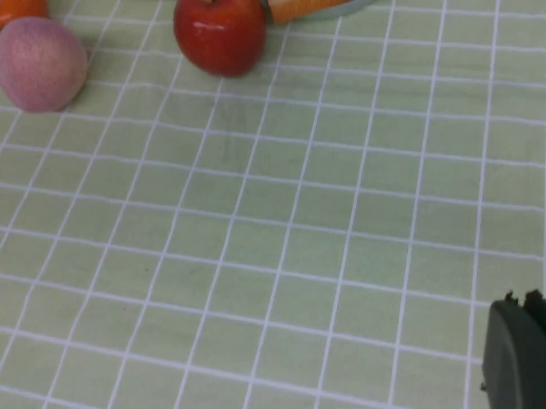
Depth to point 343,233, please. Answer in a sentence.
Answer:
The picture puts point 343,233 at a depth of 393 millimeters.
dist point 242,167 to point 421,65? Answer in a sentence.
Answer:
Point 242,167 and point 421,65 are 181 millimeters apart.
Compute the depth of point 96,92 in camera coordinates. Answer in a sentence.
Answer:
Point 96,92 is at a depth of 509 millimeters.
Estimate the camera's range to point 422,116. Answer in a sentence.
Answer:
Point 422,116 has a depth from the camera of 424 millimeters.
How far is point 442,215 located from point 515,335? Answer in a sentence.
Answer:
Measured point to point, point 442,215 and point 515,335 are 305 millimeters apart.
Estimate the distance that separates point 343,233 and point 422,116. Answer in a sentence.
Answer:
Point 422,116 lies at a distance from point 343,233 of about 124 millimeters.
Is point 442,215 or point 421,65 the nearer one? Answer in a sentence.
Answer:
Depth-wise, of point 442,215 and point 421,65, the nearer is point 442,215.
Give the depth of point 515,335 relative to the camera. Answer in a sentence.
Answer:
Measured from the camera, point 515,335 is 90 millimeters away.
